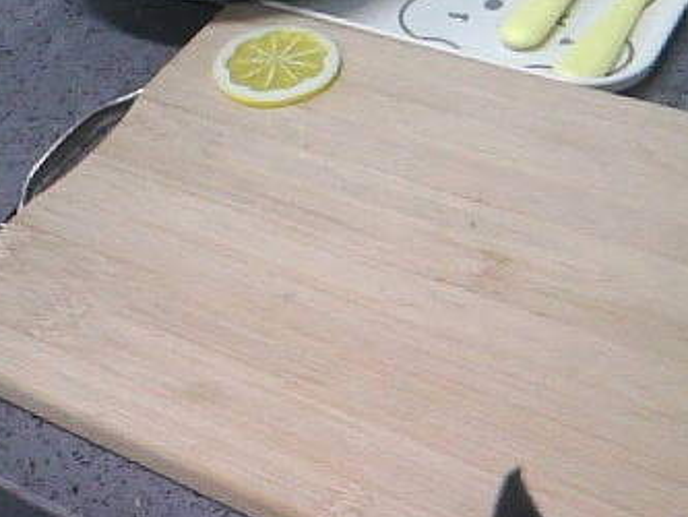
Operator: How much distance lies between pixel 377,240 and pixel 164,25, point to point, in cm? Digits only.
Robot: 20.9
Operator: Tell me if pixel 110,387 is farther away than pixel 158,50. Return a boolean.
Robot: False
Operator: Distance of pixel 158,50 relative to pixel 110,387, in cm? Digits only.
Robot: 22.4
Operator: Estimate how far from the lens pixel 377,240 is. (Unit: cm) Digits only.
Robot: 39.4
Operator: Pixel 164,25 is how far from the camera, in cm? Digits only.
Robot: 53.3
